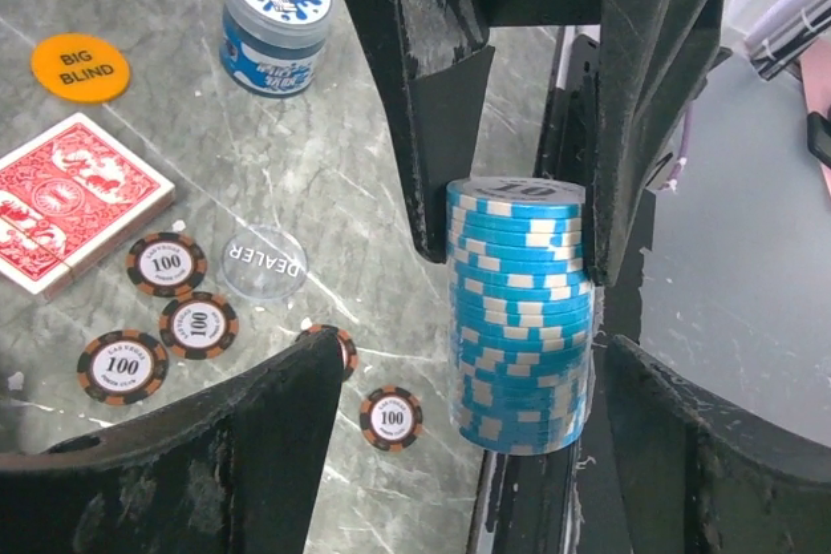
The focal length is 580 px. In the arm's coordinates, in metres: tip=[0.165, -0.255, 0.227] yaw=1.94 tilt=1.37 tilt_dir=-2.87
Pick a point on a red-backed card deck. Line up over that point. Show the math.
Red-backed card deck: pixel (40, 214)
Spot straight below the gripper: (471, 344)
Error right in the image ≈ -0.157 m
Error up in the image ≈ 0.104 m
Image right, in the arm's axes = (cos(yaw), sin(yaw)) = (cos(1.94), sin(1.94)) = (-0.361, 0.933)
Image up, in the arm's axes = (-sin(yaw), cos(yaw)) = (-0.933, -0.361)
Move = error right * image right + error up * image up = -0.157 * (-0.361, 0.933) + 0.104 * (-0.933, -0.361) = (-0.040, -0.184) m
Target = tip + move = (0.165, -0.255) + (-0.040, -0.184) = (0.125, -0.439) m
Distance to move = sqrt((-0.040)^2 + (-0.184)^2) = 0.188 m
Already lined up (within 0.02 m)? 0.188 >= 0.02, so no
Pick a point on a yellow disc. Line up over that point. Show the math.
Yellow disc: pixel (80, 67)
Spot straight below the gripper: (471, 344)
Error right in the image ≈ -0.171 m
Error up in the image ≈ 0.211 m
Image right, in the arm's axes = (cos(yaw), sin(yaw)) = (cos(1.94), sin(1.94)) = (-0.361, 0.933)
Image up, in the arm's axes = (-sin(yaw), cos(yaw)) = (-0.933, -0.361)
Move = error right * image right + error up * image up = -0.171 * (-0.361, 0.933) + 0.211 * (-0.933, -0.361) = (-0.135, -0.236) m
Target = tip + move = (0.165, -0.255) + (-0.135, -0.236) = (0.030, -0.491) m
Distance to move = sqrt((-0.135)^2 + (-0.236)^2) = 0.272 m
Already lined up (within 0.02 m)? 0.272 >= 0.02, so no
